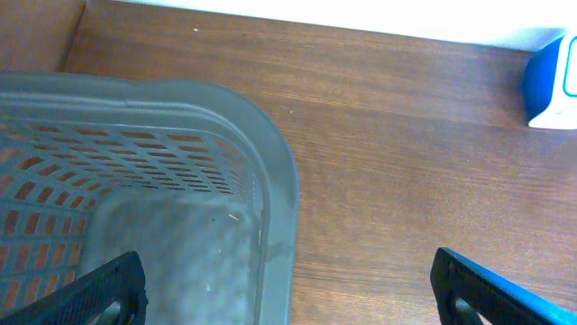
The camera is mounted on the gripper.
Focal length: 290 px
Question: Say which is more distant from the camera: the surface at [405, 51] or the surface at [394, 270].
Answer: surface at [405, 51]

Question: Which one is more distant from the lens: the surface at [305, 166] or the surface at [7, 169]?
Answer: surface at [305, 166]

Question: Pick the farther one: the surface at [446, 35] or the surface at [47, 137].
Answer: surface at [446, 35]

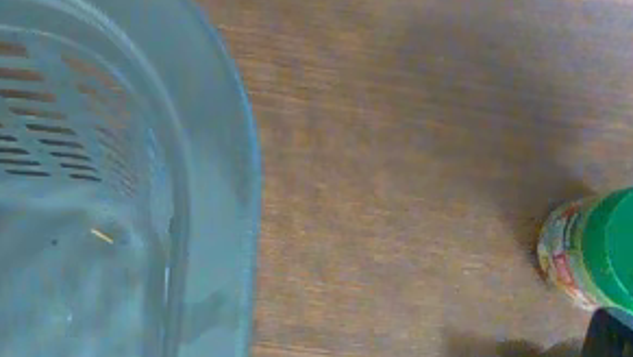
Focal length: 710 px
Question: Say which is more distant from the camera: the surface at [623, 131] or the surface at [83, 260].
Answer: surface at [623, 131]

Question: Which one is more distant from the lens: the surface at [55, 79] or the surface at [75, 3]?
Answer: surface at [55, 79]

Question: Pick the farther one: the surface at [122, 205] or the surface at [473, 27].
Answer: surface at [473, 27]

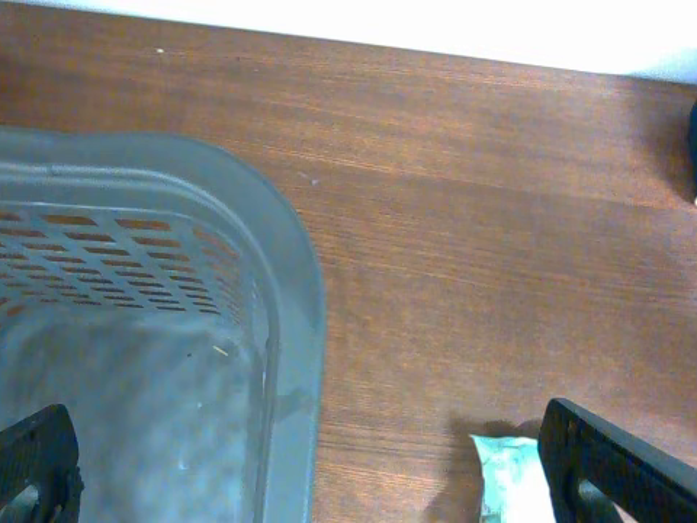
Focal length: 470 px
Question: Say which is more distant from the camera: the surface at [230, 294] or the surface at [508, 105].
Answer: surface at [508, 105]

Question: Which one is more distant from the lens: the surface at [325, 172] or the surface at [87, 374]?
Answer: surface at [325, 172]

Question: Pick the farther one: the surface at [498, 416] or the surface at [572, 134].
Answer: surface at [572, 134]

